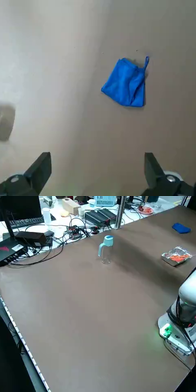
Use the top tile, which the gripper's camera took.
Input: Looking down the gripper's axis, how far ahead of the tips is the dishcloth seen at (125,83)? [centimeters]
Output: 42.2 cm
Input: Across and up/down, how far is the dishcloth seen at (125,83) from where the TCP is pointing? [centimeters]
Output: 7.0 cm to the right, 6.1 cm up
